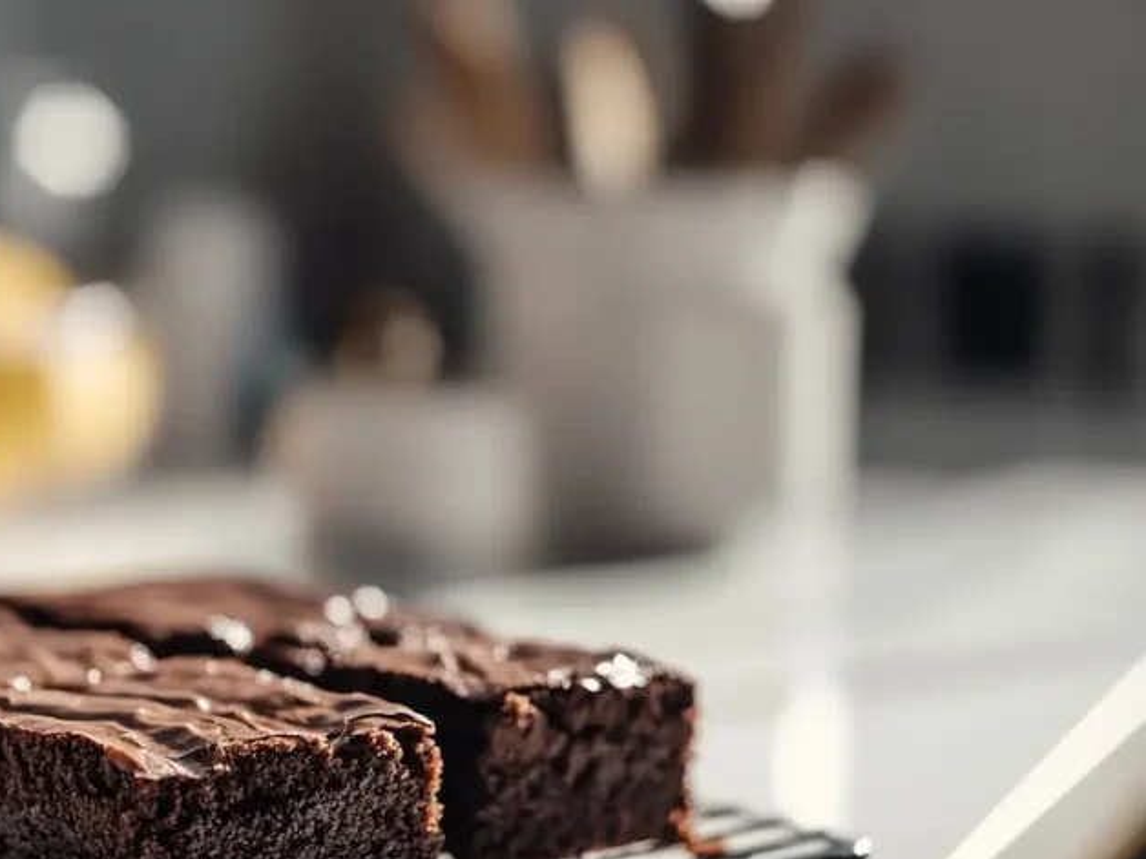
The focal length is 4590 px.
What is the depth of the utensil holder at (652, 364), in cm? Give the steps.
Opposite edges: (441, 202), (868, 202)
Real span ≈ 17.2 cm
Apparent span = 868 − 441 = 427 px
Depth = focal length × real span ÷ apparent span = 4590 × 17.2 ÷ 427 = 184.9 cm
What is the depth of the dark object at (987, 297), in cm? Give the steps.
Opposite edges: (993, 232), (993, 379)
Real span ≈ 7.5 cm
Apparent span = 379 − 232 = 147 px
Depth = focal length × real span ÷ apparent span = 4590 × 7.5 ÷ 147 = 234.2 cm
